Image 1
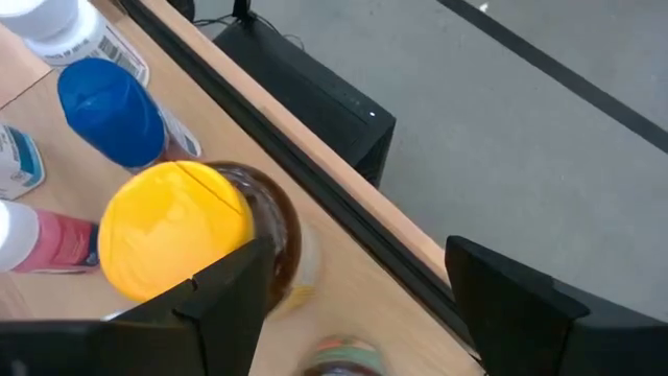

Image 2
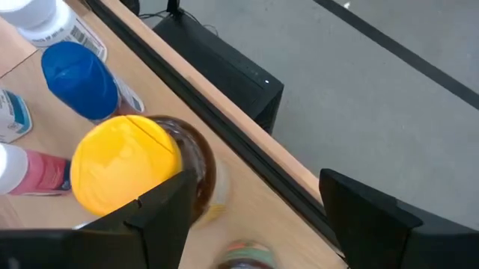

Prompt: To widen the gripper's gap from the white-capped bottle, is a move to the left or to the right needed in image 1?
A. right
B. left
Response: A

